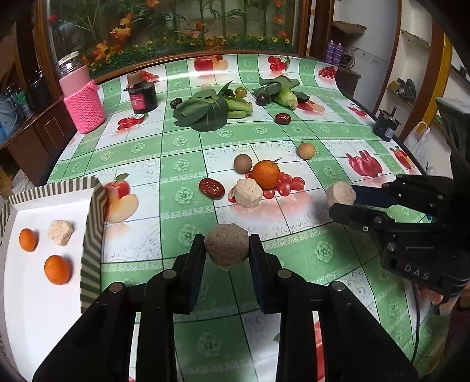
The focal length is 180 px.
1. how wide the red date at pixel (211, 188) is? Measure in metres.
0.019 metres
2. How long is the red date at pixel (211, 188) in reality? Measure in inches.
1.1 inches
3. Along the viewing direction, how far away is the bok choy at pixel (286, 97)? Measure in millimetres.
314 millimetres
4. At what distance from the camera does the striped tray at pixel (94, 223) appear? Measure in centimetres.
14.4 centimetres
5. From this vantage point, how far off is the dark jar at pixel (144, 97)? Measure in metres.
0.296 metres
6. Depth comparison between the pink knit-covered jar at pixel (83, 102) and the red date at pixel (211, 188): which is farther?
the pink knit-covered jar
